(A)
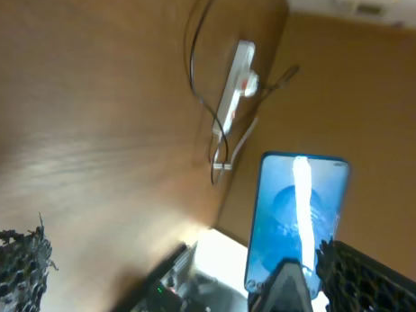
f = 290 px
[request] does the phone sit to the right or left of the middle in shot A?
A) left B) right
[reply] B)
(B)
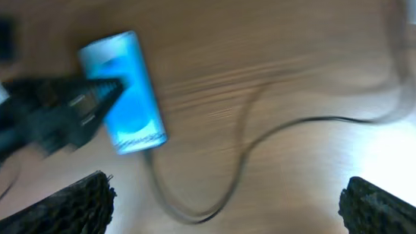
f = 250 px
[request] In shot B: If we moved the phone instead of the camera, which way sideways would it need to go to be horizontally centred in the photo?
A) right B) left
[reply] A)
